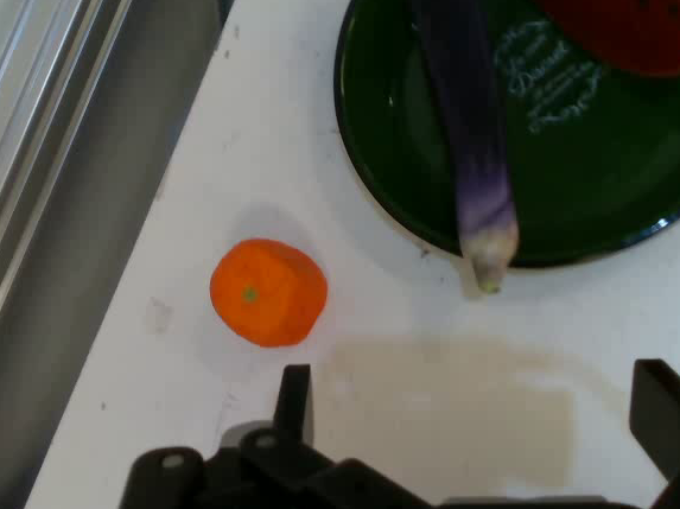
the eggplant seen at (470, 127) distance from viewpoint	15.6 inches
the orange fruit seen at (267, 293) depth from viewpoint	15.6 inches
dist the orange fruit seen at (267, 293) to the eggplant seen at (470, 127)	5.7 inches
the spot at pixel (97, 121) distance from viewpoint	24.3 inches
depth of the spot at pixel (411, 207)	15.8 inches
distance from camera to the spot at pixel (297, 51)	18.4 inches
lens-to-spot at pixel (518, 362) distance	15.6 inches
